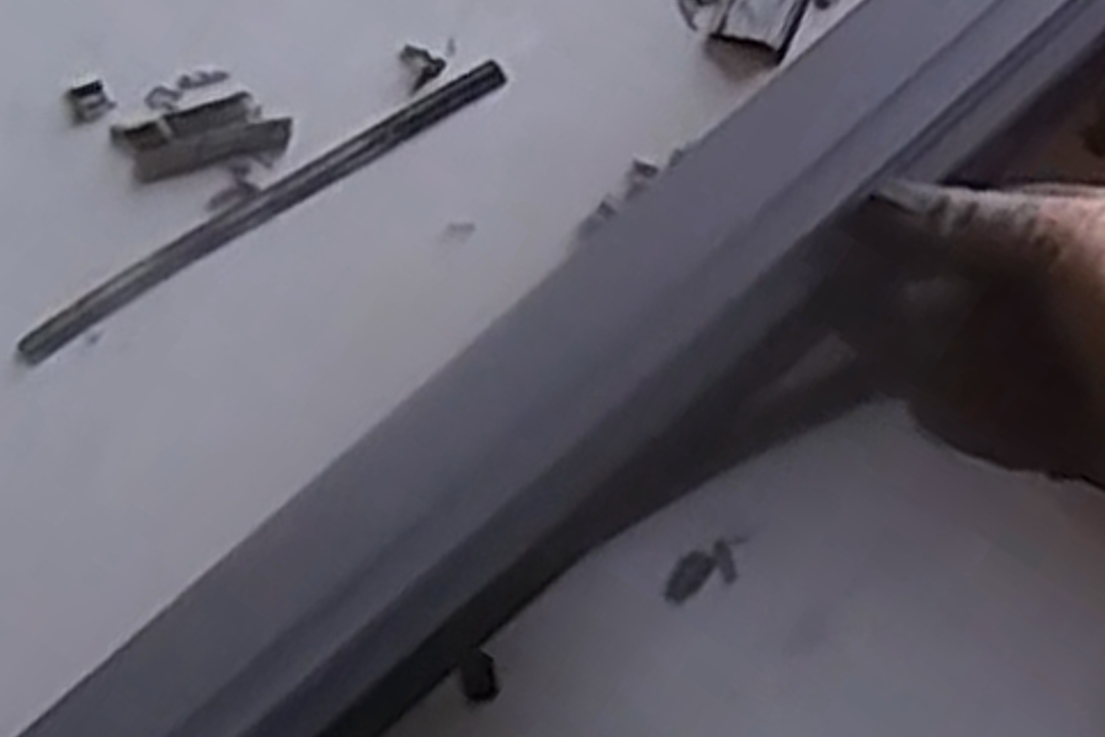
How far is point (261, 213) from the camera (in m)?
0.689
